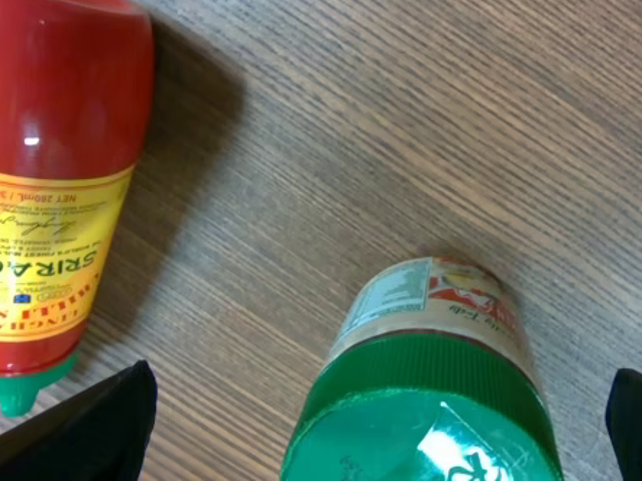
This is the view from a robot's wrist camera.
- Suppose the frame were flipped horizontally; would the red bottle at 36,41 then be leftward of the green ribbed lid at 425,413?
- no
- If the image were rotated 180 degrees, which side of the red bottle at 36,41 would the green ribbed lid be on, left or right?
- left
